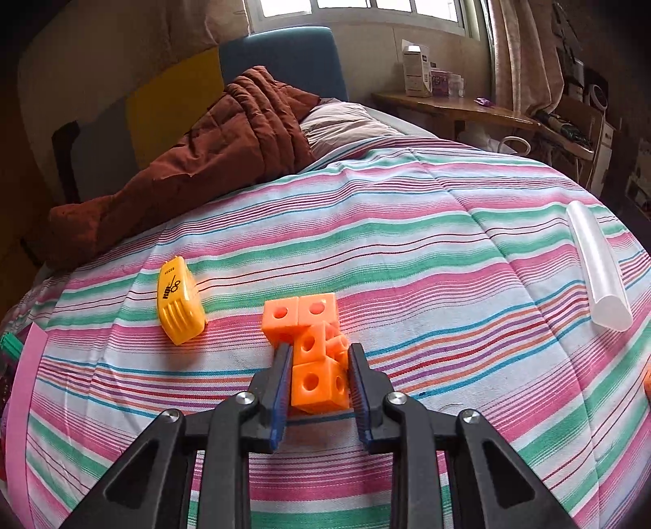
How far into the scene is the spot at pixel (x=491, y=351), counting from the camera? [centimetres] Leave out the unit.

11.0

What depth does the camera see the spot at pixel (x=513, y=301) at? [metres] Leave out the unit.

0.126

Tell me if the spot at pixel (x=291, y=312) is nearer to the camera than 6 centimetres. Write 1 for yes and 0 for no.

0

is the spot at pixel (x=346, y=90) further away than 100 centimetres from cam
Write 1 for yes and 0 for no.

0

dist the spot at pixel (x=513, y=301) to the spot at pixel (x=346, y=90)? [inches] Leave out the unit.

32.3

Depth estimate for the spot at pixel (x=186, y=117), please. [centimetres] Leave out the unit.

58.5

